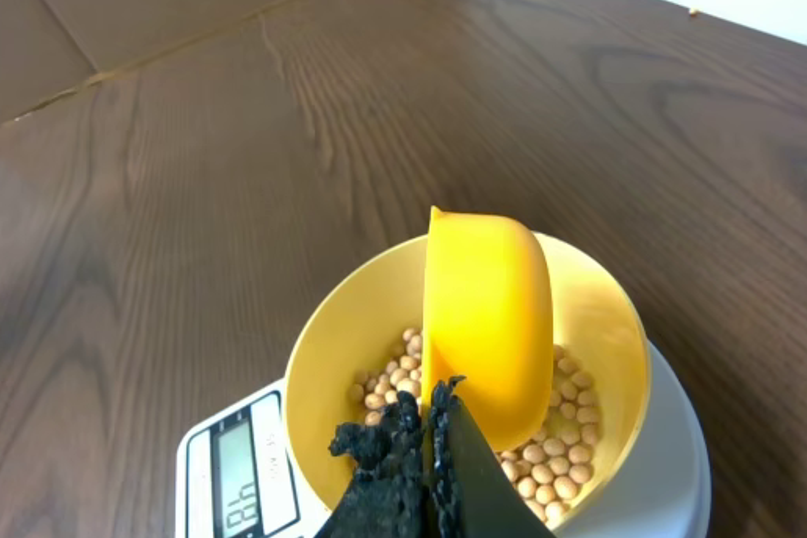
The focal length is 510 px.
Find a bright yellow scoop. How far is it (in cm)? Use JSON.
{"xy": [486, 303], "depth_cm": 11.6}
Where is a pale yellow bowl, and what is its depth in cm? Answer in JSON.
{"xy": [372, 308], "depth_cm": 21.1}
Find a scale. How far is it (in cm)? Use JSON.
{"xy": [246, 499], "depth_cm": 22.3}
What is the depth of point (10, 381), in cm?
35.0
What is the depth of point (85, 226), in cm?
47.2
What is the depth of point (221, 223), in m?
0.412
